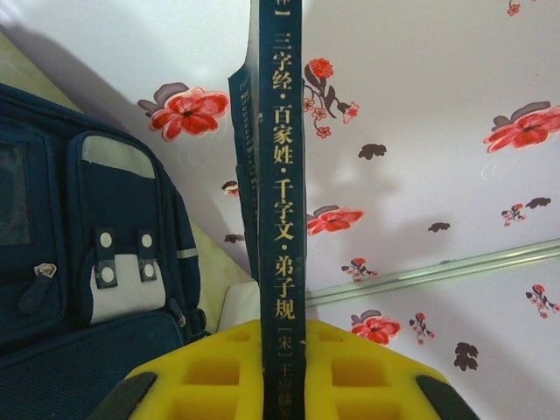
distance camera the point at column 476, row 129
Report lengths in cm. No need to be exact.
50 cm
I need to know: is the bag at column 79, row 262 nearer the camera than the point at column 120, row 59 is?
yes
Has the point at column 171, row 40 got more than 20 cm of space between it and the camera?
yes
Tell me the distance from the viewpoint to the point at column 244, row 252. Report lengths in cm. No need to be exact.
73 cm
